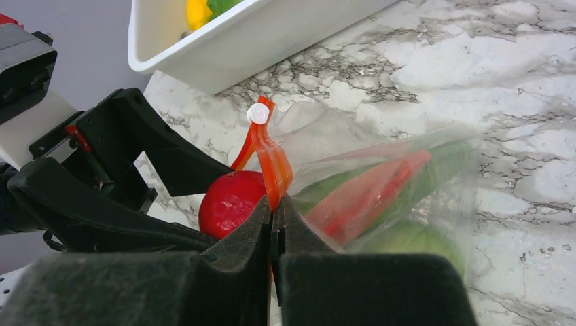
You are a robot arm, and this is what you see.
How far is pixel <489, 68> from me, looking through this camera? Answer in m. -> Roughly 0.341 metres.
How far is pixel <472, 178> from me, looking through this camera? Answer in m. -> Roughly 0.322 metres.
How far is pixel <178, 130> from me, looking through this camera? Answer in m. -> Roughly 0.560 metres.
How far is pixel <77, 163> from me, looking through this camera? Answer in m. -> Roughly 0.195 metres.
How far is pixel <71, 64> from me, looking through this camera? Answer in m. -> Roughly 0.553 metres.
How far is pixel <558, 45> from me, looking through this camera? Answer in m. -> Roughly 0.315 metres.
